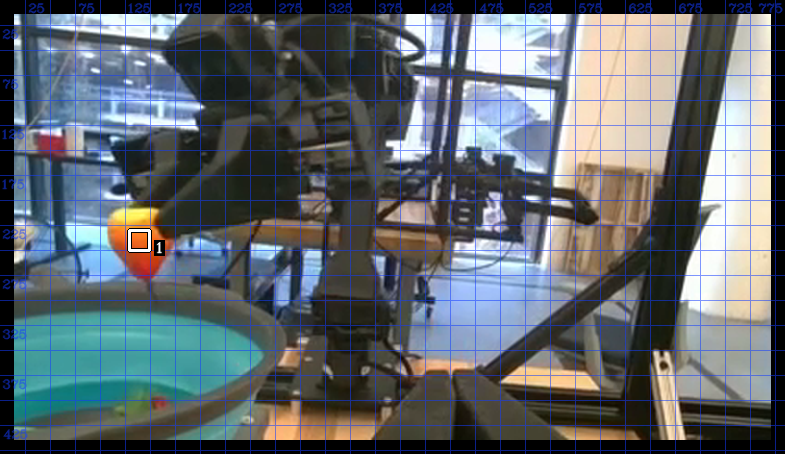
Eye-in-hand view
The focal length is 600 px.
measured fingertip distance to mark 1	23.2 centimetres.
